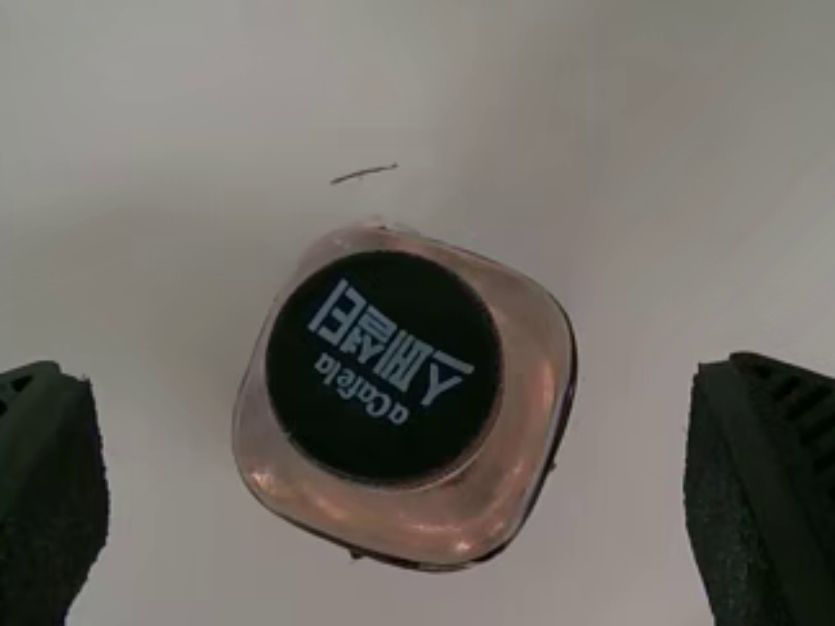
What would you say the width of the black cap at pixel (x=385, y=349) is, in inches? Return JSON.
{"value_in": 1.5}

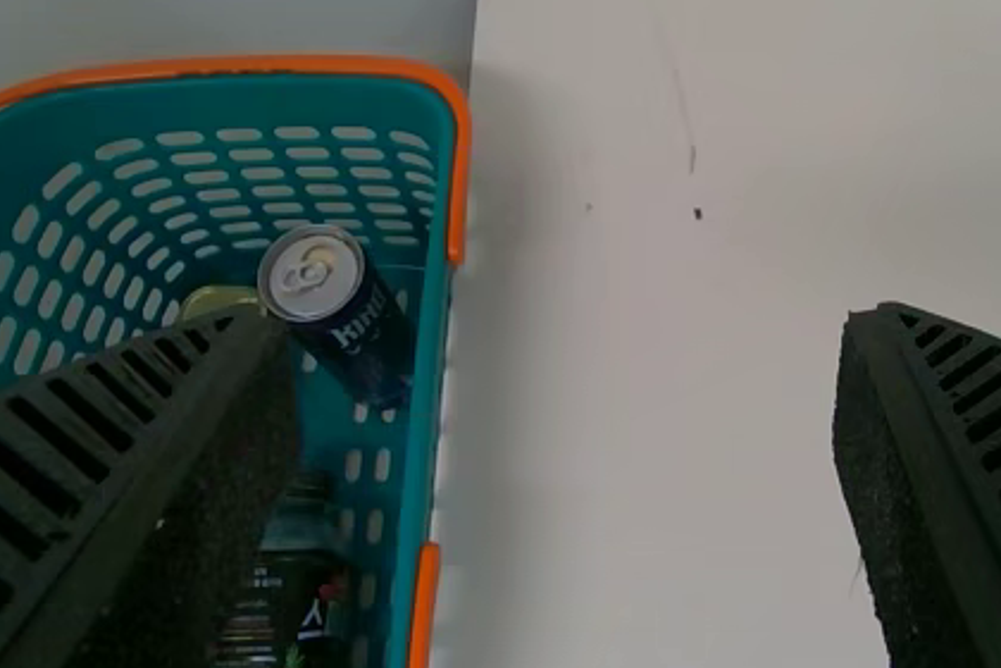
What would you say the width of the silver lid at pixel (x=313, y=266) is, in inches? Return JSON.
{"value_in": 2.1}

